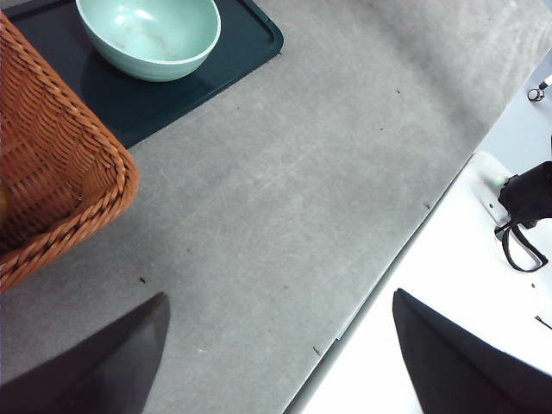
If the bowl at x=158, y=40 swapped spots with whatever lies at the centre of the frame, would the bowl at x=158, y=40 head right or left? Right.
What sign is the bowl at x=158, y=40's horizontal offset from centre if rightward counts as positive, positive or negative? Negative.
